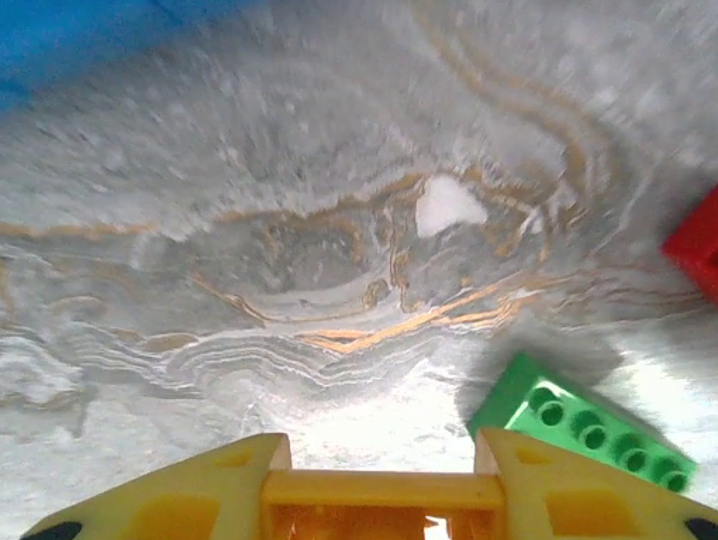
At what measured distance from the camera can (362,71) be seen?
15.5 centimetres

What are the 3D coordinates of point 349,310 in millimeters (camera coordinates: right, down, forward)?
(-3, 13, 172)

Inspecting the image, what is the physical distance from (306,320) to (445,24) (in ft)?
0.314

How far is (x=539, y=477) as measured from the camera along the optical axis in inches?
2.86

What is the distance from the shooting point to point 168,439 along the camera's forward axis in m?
0.178

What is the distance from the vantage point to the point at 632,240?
172 mm

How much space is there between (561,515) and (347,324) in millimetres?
109

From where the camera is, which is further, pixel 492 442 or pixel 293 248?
pixel 293 248

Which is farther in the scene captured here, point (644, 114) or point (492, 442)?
point (644, 114)

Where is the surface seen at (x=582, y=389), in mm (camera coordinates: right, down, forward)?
(72, 38, 176)

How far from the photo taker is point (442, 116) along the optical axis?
16.0 centimetres

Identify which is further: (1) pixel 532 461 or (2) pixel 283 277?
(2) pixel 283 277

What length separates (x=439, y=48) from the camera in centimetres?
15.5

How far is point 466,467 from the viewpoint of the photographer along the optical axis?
0.615ft

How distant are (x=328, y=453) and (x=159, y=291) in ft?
0.245

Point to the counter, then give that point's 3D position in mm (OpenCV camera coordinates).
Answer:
(266,272), at (-28, 1, 167)

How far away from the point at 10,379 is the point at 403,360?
0.396 feet

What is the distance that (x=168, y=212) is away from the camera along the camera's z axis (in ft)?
0.528
